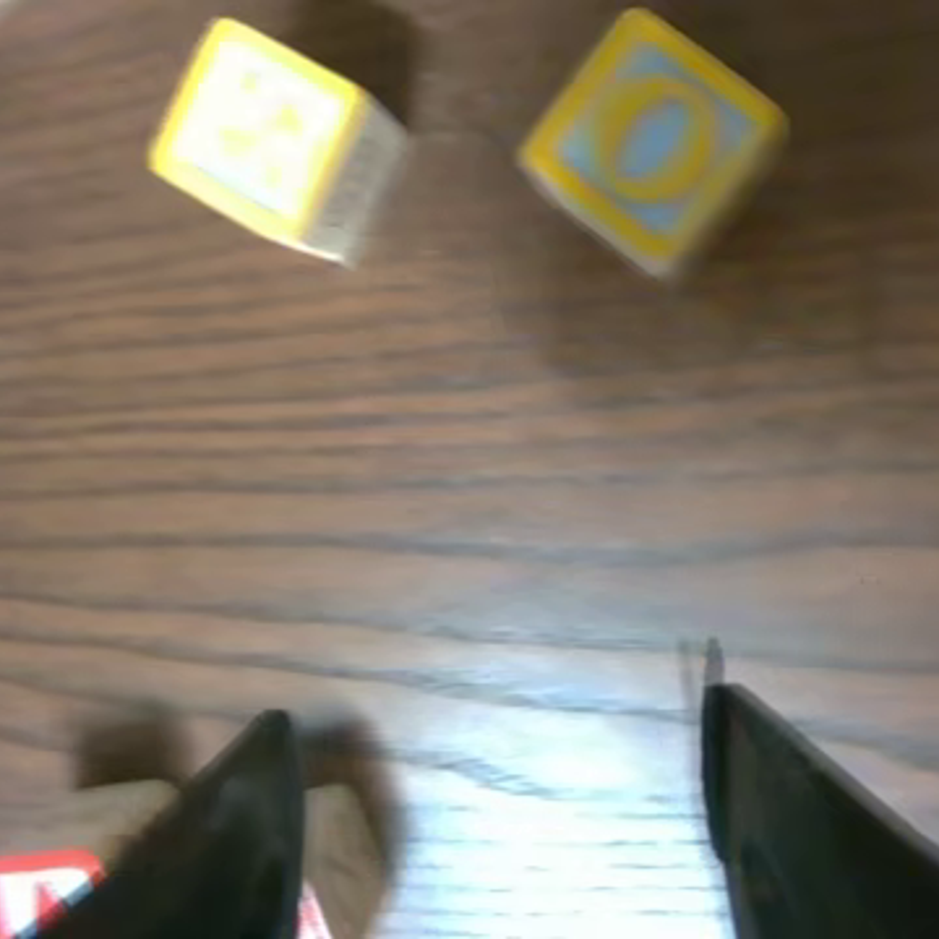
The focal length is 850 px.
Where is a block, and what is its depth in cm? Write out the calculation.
Position in the image: (277, 144)
Edge pixels: (179, 92), (381, 196)
Size in the image = √((381 - 179)² + (196 - 92)²) = 227 px
Physical size ≈ 4.1 cm
Depth = focal length · physical size / size in the image = 850 · 4.1 / 227 = 15.4 cm
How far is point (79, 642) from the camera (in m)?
0.20
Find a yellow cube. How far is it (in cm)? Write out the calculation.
Position in the image: (655, 142)
Edge pixels: (592, 227), (717, 60)
Size in the image = √((717 - 592)² + (227 - 60)²) = 209 px
Physical size ≈ 3.1 cm
Depth = focal length · physical size / size in the image = 850 · 3.1 / 209 = 12.6 cm
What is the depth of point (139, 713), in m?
0.20
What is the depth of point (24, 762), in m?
0.21
